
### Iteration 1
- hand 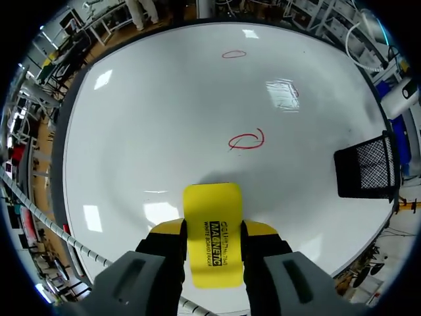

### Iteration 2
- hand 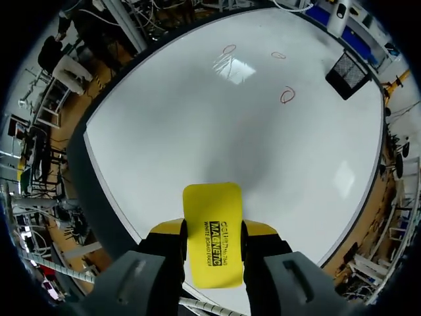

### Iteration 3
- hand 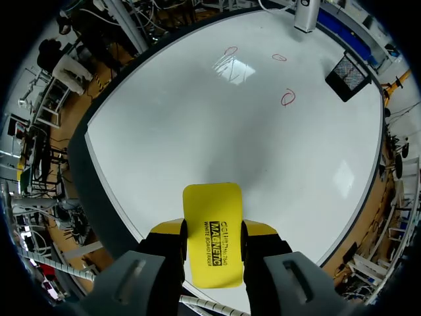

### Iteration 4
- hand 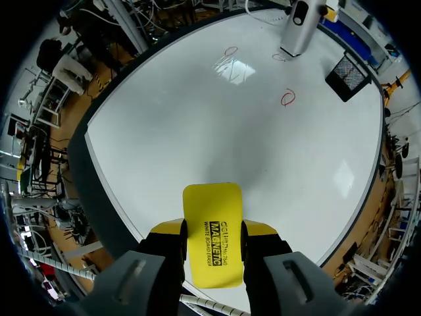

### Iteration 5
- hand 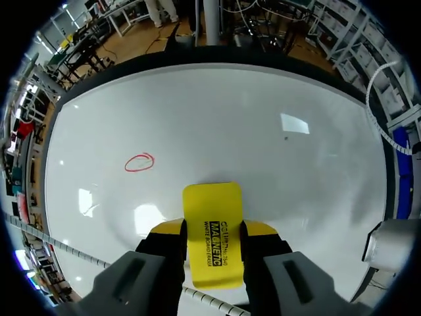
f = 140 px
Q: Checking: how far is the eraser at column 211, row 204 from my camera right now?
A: Roughly 10.2 centimetres.
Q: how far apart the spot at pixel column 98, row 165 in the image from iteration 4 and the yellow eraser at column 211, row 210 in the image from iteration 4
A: Roughly 27.0 centimetres.
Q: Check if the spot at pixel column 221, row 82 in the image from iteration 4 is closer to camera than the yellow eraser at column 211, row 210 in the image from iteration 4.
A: No.
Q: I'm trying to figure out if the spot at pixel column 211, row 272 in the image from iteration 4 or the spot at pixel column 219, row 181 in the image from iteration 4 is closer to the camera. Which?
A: The spot at pixel column 211, row 272 in the image from iteration 4.
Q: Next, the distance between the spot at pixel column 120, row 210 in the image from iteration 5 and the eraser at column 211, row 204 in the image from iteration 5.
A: Roughly 12.4 centimetres.
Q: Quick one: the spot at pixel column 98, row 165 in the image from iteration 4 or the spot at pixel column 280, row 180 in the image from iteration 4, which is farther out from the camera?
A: The spot at pixel column 98, row 165 in the image from iteration 4.
